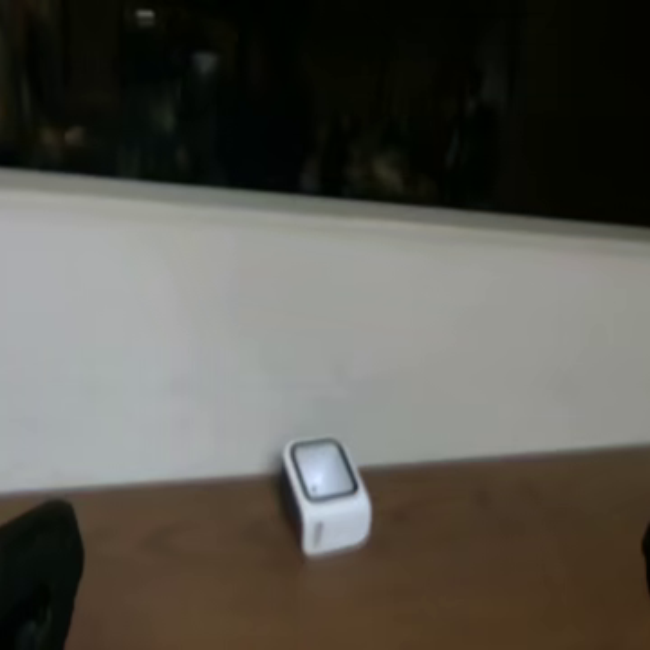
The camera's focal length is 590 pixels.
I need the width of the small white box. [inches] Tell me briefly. 3.5 inches or so.
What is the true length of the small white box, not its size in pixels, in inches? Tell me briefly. About 5.3 inches.
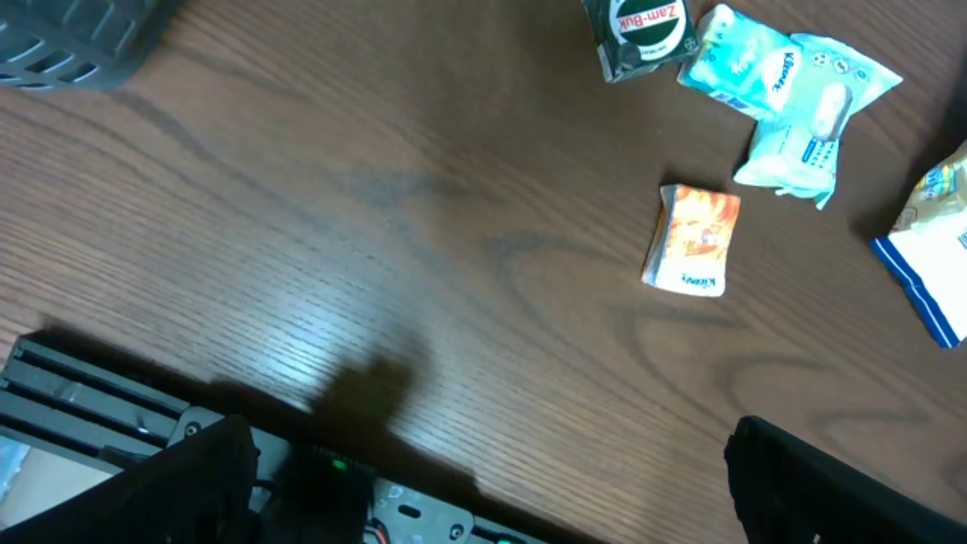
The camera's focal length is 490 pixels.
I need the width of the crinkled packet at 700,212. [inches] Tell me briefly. 1.9 inches or so.
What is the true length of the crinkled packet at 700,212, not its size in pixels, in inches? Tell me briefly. About 2.8 inches.
